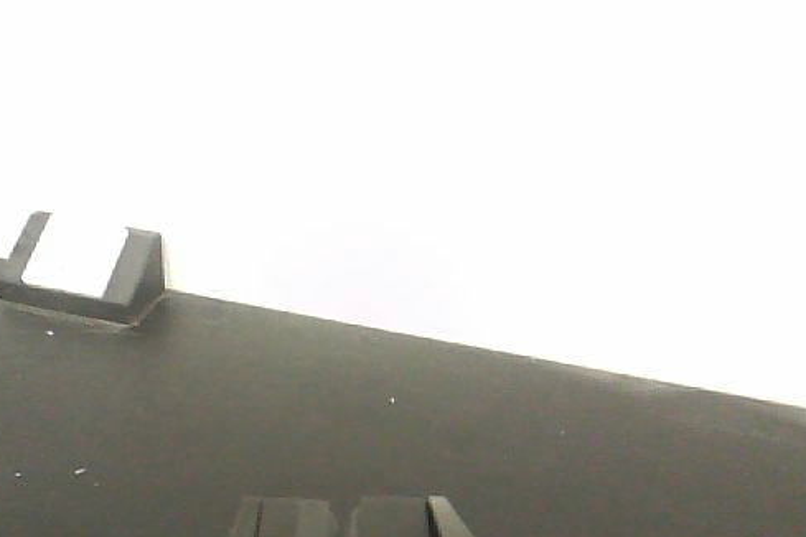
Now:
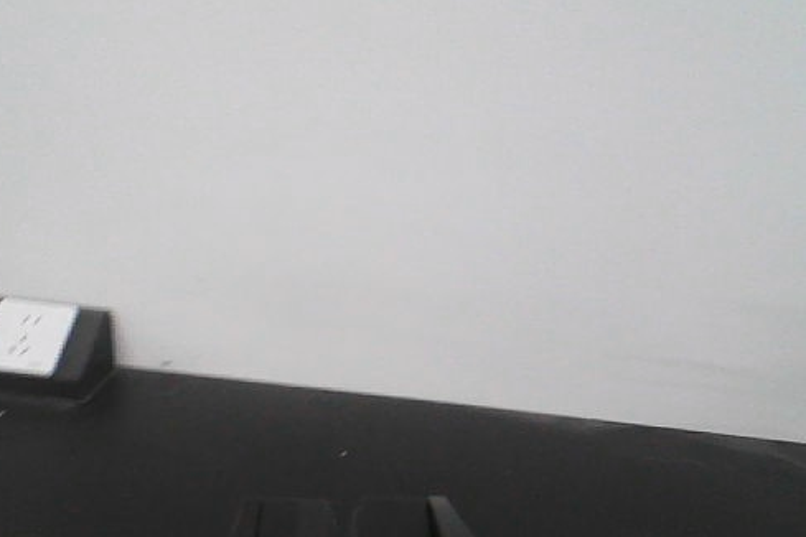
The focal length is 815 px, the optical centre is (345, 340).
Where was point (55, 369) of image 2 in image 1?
[105, 291]
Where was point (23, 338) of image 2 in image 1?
[74, 256]
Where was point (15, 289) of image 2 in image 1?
[65, 205]
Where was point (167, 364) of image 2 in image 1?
[216, 292]
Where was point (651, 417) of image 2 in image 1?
[717, 383]
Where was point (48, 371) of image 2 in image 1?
[98, 292]
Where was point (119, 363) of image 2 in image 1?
[169, 286]
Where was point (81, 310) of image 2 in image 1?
[131, 232]
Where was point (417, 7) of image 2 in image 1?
out of view
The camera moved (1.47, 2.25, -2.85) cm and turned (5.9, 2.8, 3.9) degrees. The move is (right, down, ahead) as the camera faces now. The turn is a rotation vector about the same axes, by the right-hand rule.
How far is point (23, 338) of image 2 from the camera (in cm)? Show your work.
Match in image 1: (74, 256)
Lens distortion: small
Without the rotation = (74, 256) rotated by (-5.9, -2.8, -3.9) degrees = (28, 360)
Shift in y = 360 - 338 = 22 px
Pixels from centre = 360 - 340 = 20 px
Depth = (focal length * move down - pixels from centre * move ahead) / shift = (815 * 2.25 - 20 * (-2.85)) / 22 = (1833.75 - (-57)) / 22 = 1890.75 / 22 = 85.9 cm
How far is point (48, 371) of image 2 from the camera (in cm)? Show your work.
Match in image 1: (98, 292)
Lens distortion: small
Without the rotation = (98, 292) rotated by (-5.9, -2.8, -3.9) degrees = (54, 394)
Shift in y = 394 - 371 = 23 px
Pixels from centre = 394 - 340 = 54 px
Depth = (focal length * move down - pixels from centre * move ahead) / shift = (815 * 2.25 - 54 * (-2.85)) / 23 = (1833.75 - (-153.9)) / 23 = 1987.65 / 23 = 86.4 cm
